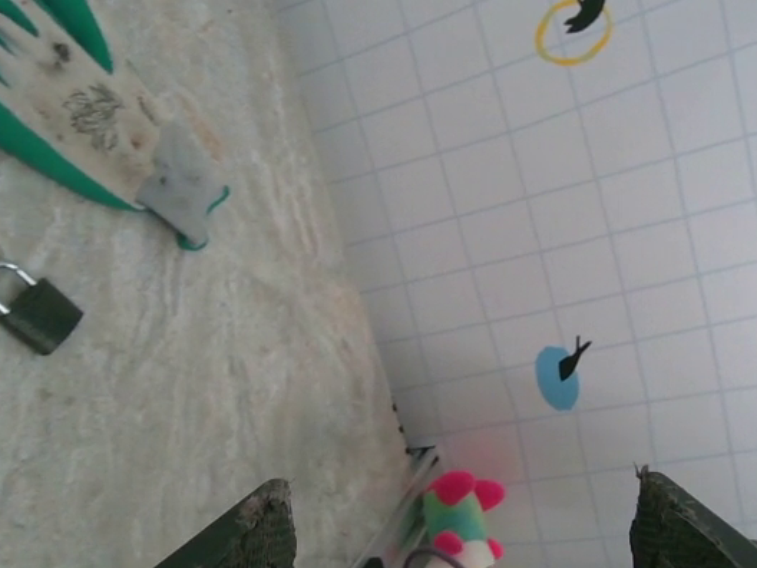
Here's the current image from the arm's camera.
Image-space vertical direction of the small padlock near [42, 316] relative to the glove near [79, 116]: up or down?
Answer: Down
Along the horizontal axis, is the small padlock near [42, 316] left of the end effector? Answer yes or no.
Answer: Yes
The gripper should back off from the glove near [79, 116]; which way should it move sideways?
Answer: Right
